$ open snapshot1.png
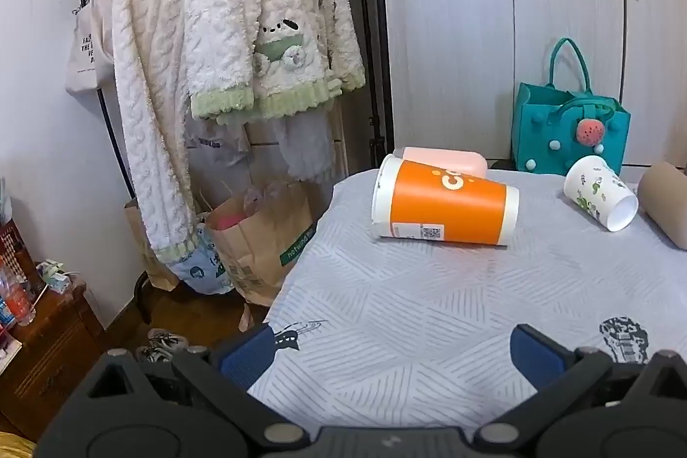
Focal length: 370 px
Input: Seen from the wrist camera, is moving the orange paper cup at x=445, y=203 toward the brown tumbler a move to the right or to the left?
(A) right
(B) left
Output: A
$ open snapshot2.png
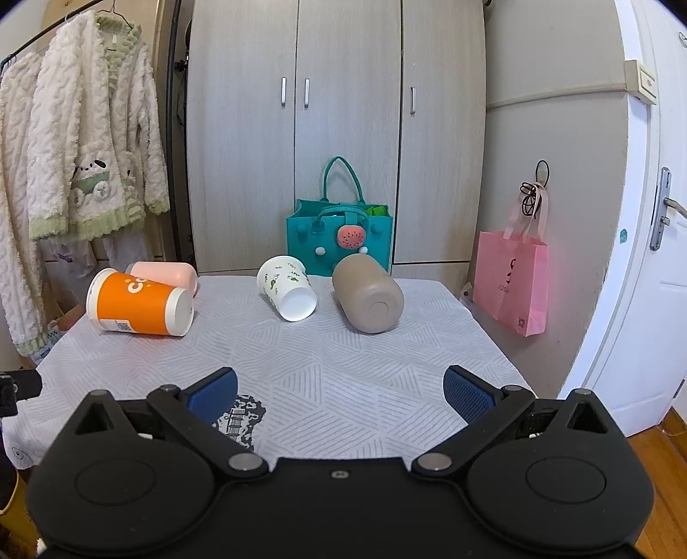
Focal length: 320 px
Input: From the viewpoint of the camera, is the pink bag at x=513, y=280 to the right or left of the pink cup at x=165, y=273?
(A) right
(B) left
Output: A
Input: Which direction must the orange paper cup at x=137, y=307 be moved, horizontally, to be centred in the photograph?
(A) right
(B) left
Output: A
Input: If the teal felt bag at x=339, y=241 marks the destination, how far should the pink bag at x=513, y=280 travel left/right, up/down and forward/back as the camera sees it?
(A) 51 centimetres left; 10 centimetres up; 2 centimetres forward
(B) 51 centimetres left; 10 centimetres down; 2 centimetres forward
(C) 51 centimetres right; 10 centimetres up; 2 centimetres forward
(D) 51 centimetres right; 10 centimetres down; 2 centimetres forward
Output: A
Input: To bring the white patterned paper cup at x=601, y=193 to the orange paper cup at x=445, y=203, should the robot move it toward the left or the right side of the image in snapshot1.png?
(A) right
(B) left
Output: B
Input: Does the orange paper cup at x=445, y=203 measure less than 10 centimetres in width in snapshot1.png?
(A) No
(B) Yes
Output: B
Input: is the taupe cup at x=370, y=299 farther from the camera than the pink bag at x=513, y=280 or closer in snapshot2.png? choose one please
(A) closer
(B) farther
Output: A
